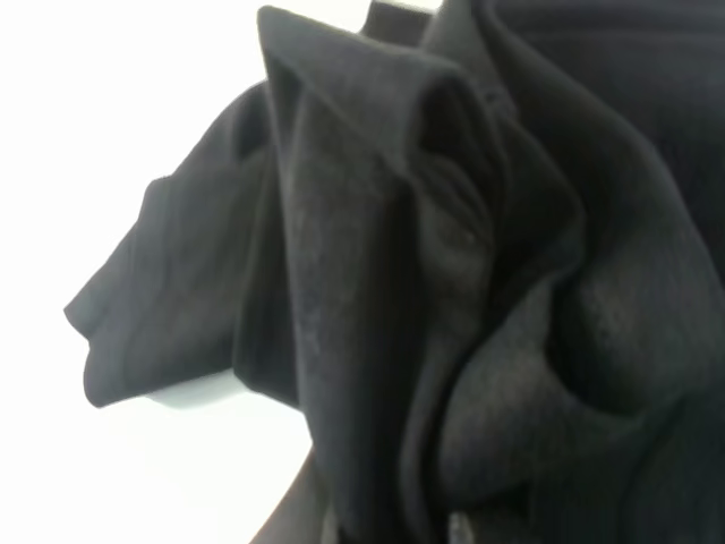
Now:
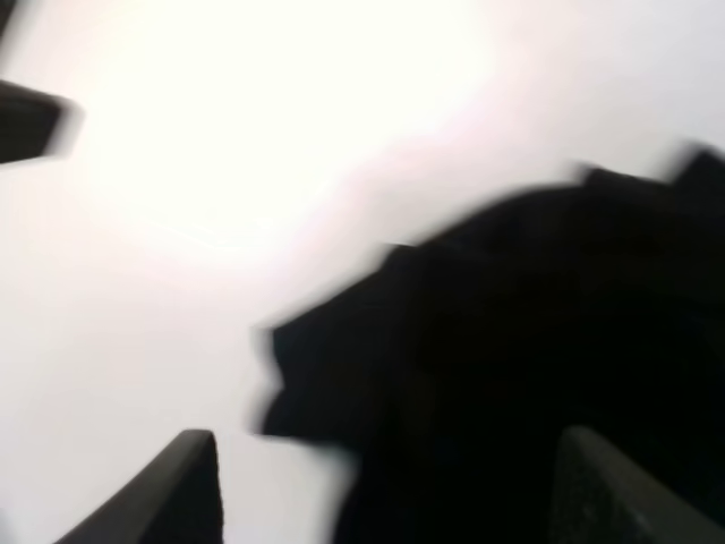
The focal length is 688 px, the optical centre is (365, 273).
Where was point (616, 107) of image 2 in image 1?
out of view
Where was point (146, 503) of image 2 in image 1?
on the gripper
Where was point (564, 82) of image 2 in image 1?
out of view
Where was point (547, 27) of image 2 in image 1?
out of view
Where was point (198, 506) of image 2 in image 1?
on the gripper
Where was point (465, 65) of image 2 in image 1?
out of view
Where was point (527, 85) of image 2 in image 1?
out of view
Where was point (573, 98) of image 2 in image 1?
out of view
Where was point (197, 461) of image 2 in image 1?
on the gripper
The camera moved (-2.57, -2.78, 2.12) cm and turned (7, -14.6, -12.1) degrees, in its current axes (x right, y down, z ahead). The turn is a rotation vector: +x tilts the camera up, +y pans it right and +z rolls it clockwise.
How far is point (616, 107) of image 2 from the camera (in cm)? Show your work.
Same point in image 1: out of view, so can't triangulate
Depth ≈ 26.1 cm
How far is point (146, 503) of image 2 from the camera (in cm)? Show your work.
Same point in image 1: it moves with the camera, so can't triangulate
Depth ≈ 9.1 cm
